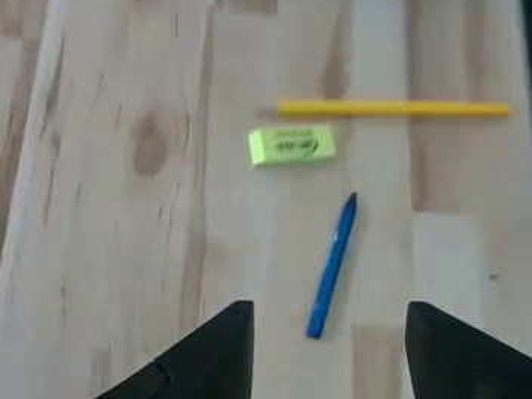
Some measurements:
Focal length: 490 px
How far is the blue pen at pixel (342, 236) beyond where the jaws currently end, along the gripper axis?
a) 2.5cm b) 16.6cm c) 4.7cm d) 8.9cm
b)
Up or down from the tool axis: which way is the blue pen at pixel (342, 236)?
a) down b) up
a)
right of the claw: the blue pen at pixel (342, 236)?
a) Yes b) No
a)
